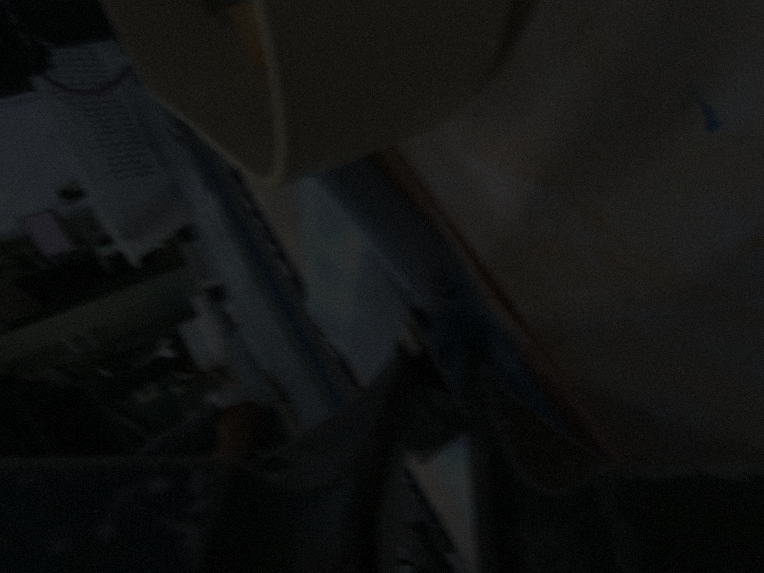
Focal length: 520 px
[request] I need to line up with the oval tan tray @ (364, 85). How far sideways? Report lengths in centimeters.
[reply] Left 0.9cm.
